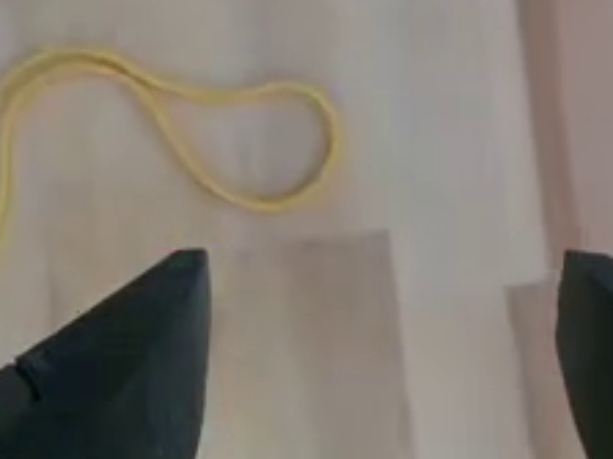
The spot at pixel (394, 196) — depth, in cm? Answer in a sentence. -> In this image, the depth of the spot at pixel (394, 196) is roughly 24.4 cm.
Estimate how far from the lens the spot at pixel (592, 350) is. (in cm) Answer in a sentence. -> The spot at pixel (592, 350) sits 9.7 cm from the camera.
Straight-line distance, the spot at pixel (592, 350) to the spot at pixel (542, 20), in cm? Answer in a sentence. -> From the spot at pixel (592, 350) to the spot at pixel (542, 20) it is 17.1 cm.
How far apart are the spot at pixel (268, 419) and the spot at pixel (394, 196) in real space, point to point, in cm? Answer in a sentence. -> A string stretched from the spot at pixel (268, 419) to the spot at pixel (394, 196) would measure 6.8 cm.
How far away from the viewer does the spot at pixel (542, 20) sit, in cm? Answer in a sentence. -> The z-distance from the camera to the spot at pixel (542, 20) is 24.8 cm.
